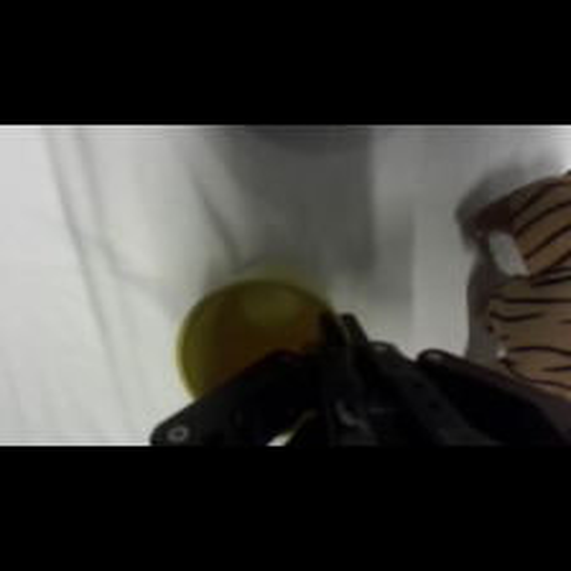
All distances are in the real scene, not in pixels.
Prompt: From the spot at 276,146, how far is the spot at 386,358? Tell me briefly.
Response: Estimated: 14.4 cm.

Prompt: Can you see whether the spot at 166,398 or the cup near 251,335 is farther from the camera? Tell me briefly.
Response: That would be the spot at 166,398.

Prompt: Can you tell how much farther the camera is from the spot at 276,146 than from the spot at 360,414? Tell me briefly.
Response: It's 11.0 cm deeper.

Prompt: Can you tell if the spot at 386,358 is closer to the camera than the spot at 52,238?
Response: yes

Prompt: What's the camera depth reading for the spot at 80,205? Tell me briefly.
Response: Looks like 19.6 cm.

